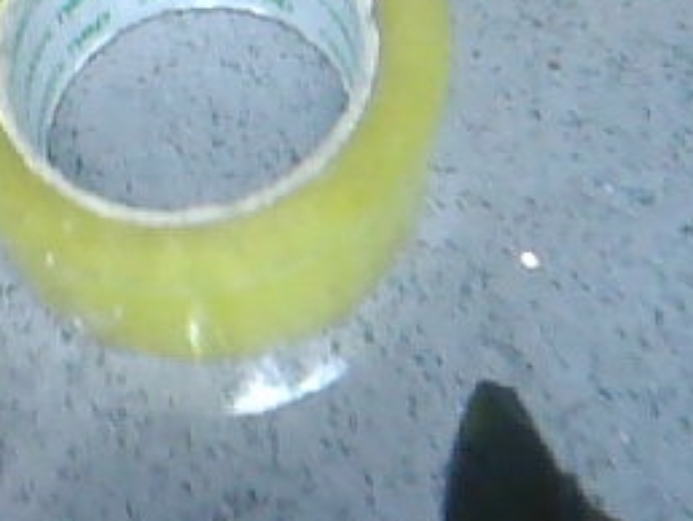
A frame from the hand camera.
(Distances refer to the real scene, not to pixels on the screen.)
- Report the point-to-point distance between point [208, 243] and point [498, 44].
- About 10.7 cm
- Estimate how far point [345, 251] lies from point [570, 468] in the physical scene.
- About 7.0 cm
- Give the depth of point [208, 243] relative to the camera.
- About 25.7 cm
- What distance is point [568, 393] from the camera at?
- About 29.7 cm
- What is the distance between the camera and point [345, 251]?
- About 26.7 cm
